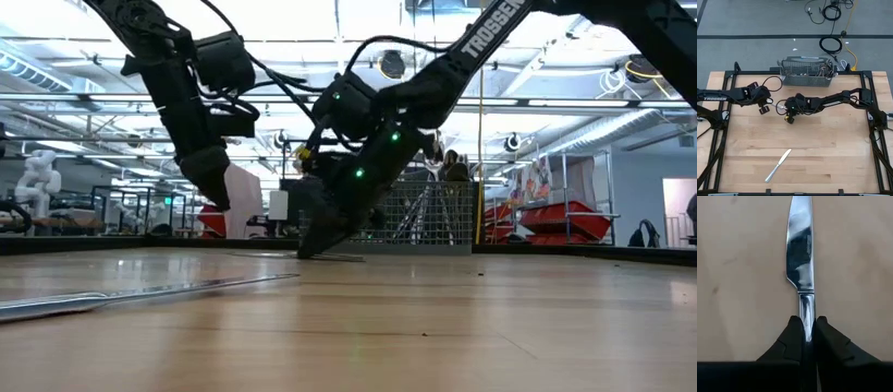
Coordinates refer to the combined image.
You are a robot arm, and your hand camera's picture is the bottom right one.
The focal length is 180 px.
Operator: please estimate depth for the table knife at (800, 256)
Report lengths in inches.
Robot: 4.0 inches.
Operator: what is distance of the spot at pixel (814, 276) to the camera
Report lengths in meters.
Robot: 0.098 meters.
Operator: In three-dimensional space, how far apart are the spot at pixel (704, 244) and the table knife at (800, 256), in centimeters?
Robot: 5.8 centimeters.
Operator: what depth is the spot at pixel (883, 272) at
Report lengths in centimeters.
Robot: 9.8 centimeters.
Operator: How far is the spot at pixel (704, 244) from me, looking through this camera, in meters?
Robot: 0.103 meters.
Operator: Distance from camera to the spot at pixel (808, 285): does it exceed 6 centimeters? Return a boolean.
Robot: True
